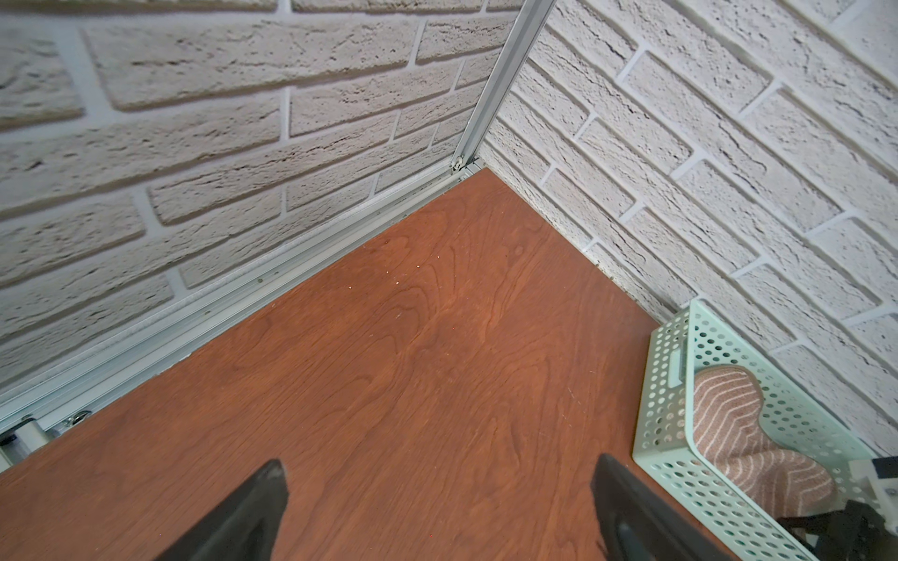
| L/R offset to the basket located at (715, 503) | right 0.308 m |
